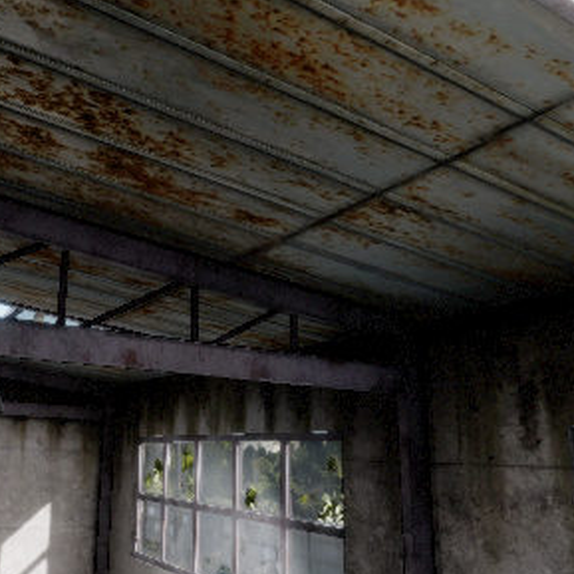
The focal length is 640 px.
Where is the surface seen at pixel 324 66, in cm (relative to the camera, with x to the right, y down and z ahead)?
(13, -93, 282)

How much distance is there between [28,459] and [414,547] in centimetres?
808

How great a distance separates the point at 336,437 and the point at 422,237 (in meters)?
3.30

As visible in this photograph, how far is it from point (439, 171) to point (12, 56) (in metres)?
2.26

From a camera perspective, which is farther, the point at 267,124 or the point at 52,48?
the point at 267,124

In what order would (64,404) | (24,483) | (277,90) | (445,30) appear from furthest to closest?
(64,404) → (24,483) → (277,90) → (445,30)

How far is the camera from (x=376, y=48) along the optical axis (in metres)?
2.72

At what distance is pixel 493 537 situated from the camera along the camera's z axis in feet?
17.7

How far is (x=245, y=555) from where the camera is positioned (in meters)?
36.7

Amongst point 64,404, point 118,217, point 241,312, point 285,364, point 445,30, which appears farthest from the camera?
point 64,404

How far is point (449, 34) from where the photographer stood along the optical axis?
8.68ft

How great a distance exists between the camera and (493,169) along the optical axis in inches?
142

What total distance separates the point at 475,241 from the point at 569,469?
6.17ft

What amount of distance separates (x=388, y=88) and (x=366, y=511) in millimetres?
4722

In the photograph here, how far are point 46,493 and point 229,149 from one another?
991cm

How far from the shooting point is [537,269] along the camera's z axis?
16.1ft

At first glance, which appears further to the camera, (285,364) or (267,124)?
(285,364)

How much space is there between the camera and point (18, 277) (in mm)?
5896

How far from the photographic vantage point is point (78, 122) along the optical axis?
10.7 ft

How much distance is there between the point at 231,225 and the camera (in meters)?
4.45

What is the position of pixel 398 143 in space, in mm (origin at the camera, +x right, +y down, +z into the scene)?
(518, -709, 3394)

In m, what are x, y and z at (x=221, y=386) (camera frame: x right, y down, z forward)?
(-0.99, 1.44, 9.08)

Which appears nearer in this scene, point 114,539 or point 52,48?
point 52,48
